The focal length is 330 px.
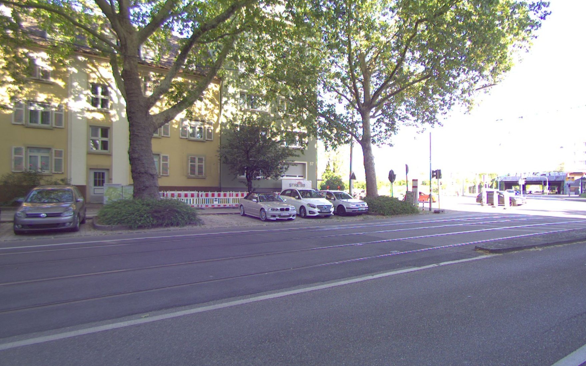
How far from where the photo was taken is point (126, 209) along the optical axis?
1290cm

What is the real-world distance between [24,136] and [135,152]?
1298cm

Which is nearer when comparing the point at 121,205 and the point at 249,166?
the point at 121,205

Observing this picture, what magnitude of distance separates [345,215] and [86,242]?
42.3 ft

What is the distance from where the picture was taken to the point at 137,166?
14.2 m

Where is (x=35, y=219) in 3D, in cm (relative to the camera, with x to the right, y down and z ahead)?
(-829, 114, 1080)

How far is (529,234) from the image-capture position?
30.0 ft

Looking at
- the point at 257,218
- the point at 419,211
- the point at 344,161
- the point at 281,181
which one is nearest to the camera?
the point at 257,218

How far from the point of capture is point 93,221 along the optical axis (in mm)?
12478

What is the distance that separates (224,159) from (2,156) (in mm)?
13644

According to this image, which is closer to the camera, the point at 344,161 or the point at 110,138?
the point at 110,138

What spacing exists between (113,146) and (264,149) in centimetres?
1080

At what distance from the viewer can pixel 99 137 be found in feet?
78.4

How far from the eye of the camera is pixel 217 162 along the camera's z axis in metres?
28.1

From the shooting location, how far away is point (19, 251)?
725 centimetres

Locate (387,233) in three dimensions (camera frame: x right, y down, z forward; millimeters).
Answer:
(2952, 1519, 10155)

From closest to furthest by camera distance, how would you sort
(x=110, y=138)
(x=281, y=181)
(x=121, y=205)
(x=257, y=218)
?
(x=121, y=205) → (x=257, y=218) → (x=110, y=138) → (x=281, y=181)

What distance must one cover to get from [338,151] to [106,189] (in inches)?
2330

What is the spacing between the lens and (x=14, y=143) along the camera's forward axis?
21272 millimetres

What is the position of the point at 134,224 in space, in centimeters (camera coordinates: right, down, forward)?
(-602, 153, 1267)

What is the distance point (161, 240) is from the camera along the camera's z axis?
858cm

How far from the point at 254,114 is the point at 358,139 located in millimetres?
10852

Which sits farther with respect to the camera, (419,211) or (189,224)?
(419,211)
